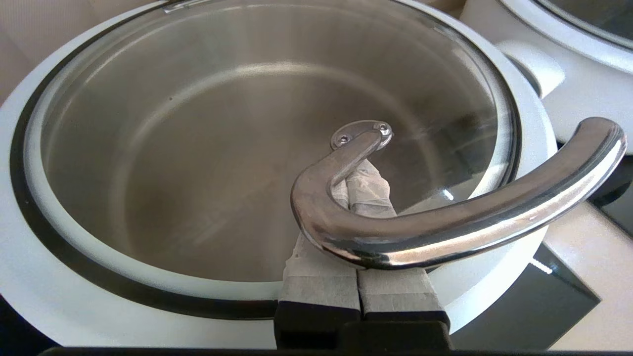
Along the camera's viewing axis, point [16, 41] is 30.7 centimetres out.
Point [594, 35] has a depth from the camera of 29.7 centimetres.
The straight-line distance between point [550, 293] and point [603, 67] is 21.6 centimetres.
